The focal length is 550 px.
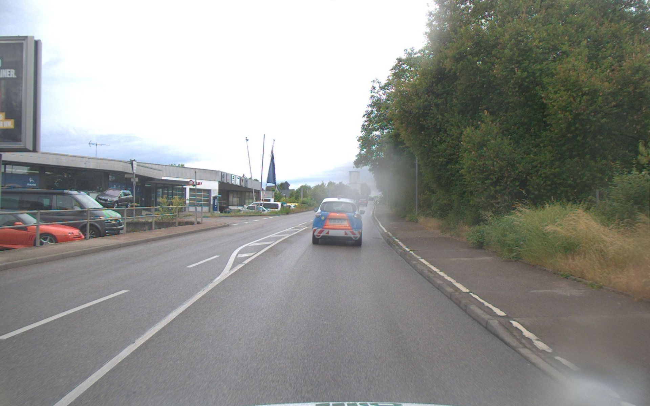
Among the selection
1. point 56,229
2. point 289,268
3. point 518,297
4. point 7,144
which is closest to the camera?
point 518,297

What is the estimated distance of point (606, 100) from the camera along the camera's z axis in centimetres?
1640

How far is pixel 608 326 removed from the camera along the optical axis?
21.0 ft

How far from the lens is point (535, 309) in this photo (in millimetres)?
7267

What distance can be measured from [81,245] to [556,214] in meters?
12.4

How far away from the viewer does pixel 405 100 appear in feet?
72.0

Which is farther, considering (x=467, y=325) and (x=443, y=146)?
(x=443, y=146)

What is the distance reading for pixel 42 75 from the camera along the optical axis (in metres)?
14.6

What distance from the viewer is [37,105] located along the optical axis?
14.3 meters

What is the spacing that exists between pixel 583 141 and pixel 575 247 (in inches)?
272

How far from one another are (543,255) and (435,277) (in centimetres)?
263

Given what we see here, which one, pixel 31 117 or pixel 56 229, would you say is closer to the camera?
pixel 31 117

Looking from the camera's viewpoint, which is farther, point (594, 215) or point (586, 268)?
point (594, 215)

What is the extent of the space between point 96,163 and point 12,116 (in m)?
39.5

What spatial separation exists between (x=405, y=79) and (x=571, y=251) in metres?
13.0

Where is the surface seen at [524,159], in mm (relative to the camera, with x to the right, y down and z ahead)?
(6263, -1244, 17608)

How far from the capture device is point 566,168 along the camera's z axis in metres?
17.0

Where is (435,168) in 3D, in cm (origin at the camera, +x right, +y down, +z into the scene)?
(476, -133, 2466)

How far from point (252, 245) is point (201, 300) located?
9051 mm

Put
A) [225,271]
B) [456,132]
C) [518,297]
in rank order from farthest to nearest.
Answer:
[456,132], [225,271], [518,297]

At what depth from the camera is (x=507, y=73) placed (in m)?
18.2

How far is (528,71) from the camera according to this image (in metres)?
17.9

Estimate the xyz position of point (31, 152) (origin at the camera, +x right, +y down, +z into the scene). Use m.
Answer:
(-7.83, -1.18, 14.34)
